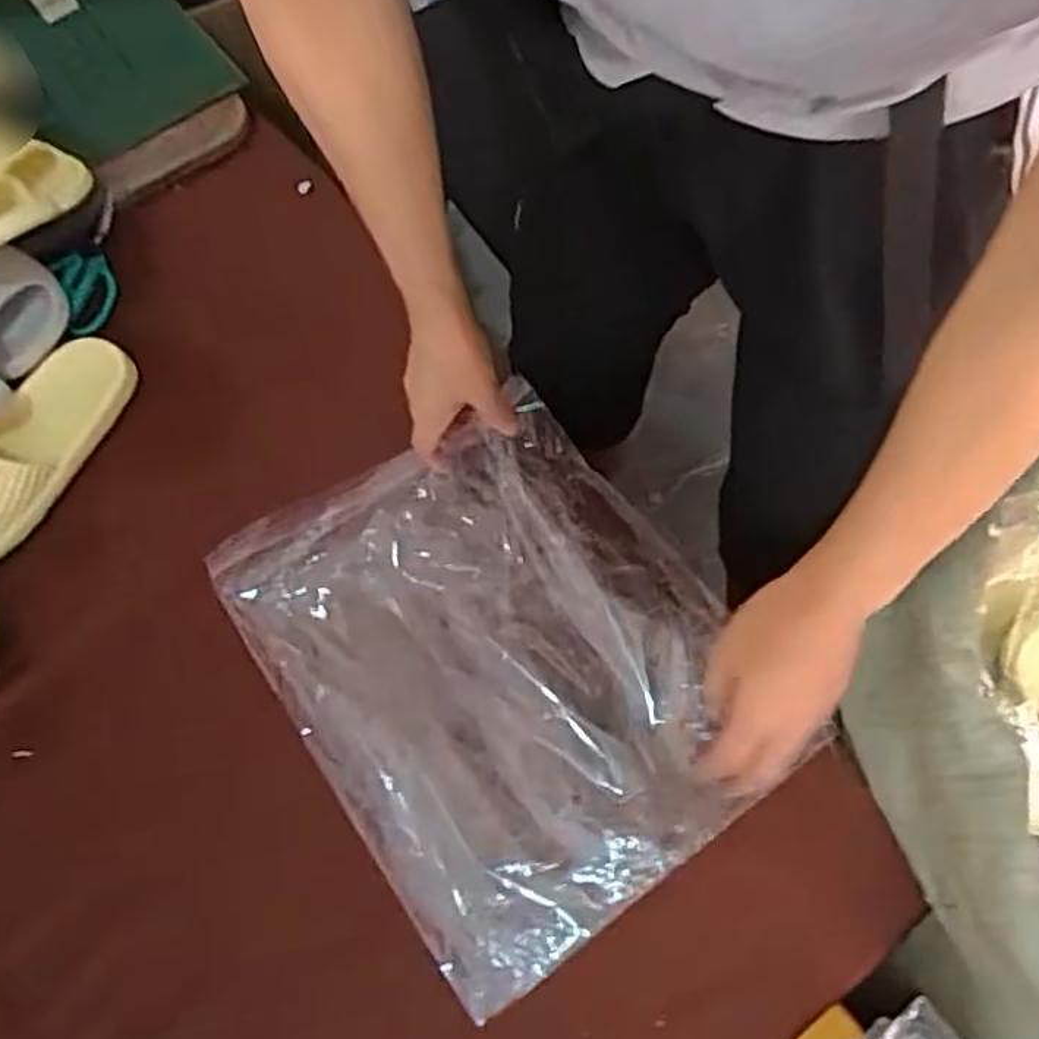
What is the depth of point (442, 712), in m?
0.633
